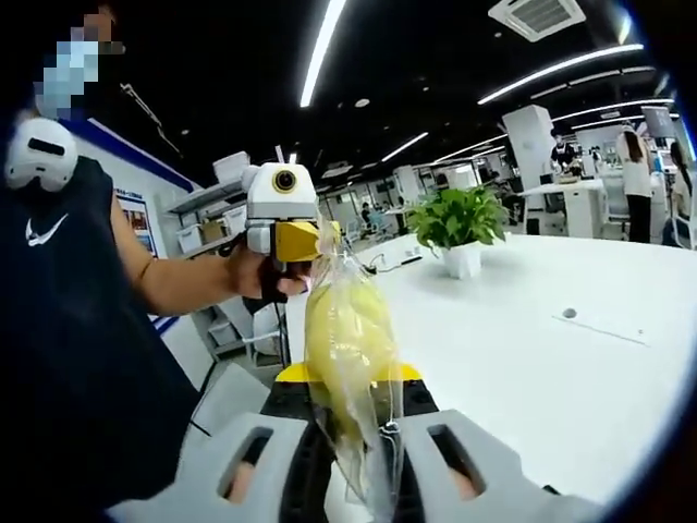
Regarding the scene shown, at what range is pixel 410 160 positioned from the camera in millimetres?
5696

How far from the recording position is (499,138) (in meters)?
4.165

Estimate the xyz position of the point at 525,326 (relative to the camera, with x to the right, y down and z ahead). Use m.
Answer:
(0.390, 0.153, 0.384)

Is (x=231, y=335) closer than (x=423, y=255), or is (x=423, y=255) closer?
(x=423, y=255)

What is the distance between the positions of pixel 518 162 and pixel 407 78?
340.1cm

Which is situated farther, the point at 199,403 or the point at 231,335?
the point at 231,335

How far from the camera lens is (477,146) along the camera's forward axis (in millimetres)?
4600

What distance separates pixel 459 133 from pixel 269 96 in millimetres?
4739

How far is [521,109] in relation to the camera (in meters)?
3.194

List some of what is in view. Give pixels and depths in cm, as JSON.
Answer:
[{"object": "white table", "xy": [523, 327], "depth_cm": 38.5}]

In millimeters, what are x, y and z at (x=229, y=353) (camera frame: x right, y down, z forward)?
(-1433, 1134, 2275)

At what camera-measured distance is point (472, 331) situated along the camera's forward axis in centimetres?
46.2

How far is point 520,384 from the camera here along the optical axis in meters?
0.262

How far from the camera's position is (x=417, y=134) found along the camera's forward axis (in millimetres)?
4623

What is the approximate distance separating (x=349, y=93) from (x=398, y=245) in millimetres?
2390

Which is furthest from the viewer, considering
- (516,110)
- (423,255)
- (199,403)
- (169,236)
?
(516,110)

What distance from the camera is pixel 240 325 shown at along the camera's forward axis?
4.383 ft

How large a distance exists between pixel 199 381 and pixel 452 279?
2.303m
